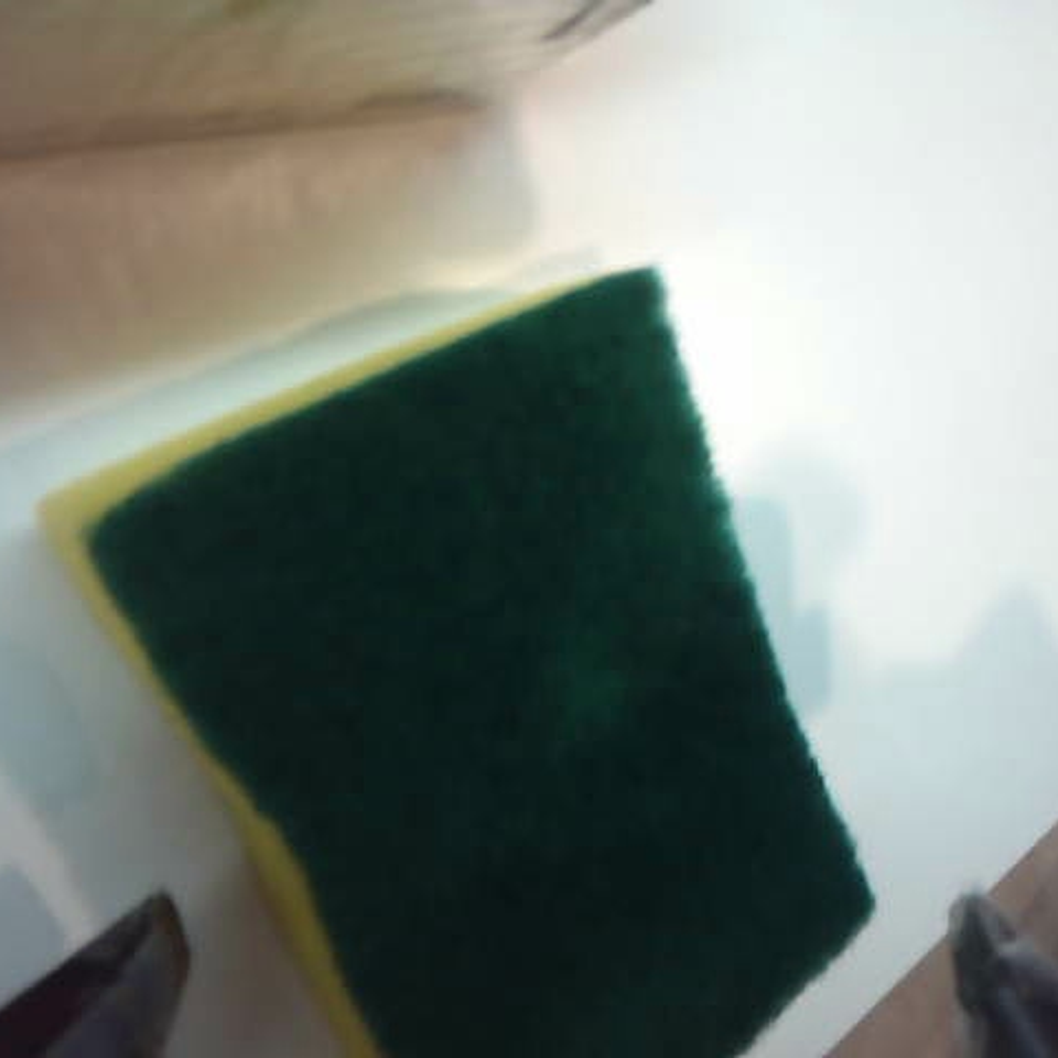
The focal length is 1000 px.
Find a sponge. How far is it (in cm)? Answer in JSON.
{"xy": [490, 706], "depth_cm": 11.2}
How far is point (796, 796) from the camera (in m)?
0.142
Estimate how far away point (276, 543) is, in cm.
9.6
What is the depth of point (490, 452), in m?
0.109
